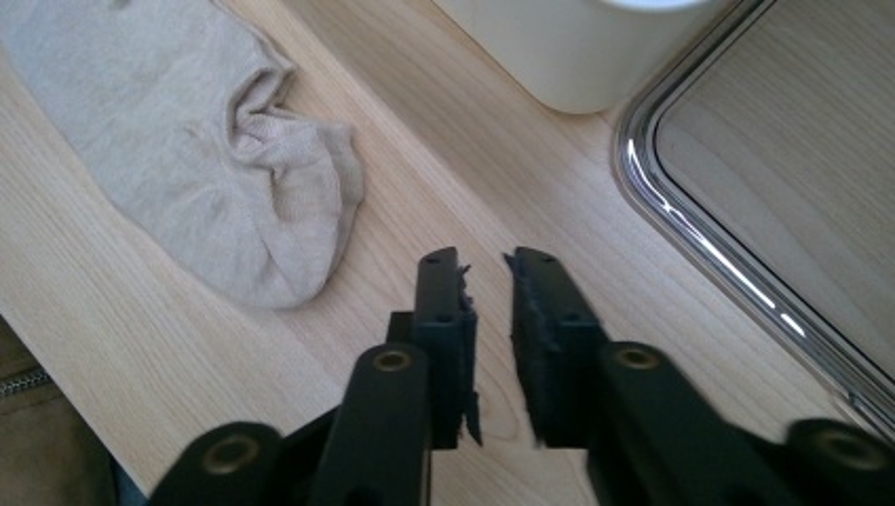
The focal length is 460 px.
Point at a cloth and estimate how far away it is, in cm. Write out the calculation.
Location: (157, 79)
Opposite edges: (110, 198), (267, 42)
Size in the image = sqrt((267 - 110)^2 + (198 - 42)^2) = 221 px
Actual size: about 9.1 cm
Depth = focal length * actual size / size in the image = 460 * 9.1 / 221 = 18.9 cm
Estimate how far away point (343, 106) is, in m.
0.185
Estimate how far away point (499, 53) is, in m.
0.171
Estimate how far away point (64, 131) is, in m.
0.190
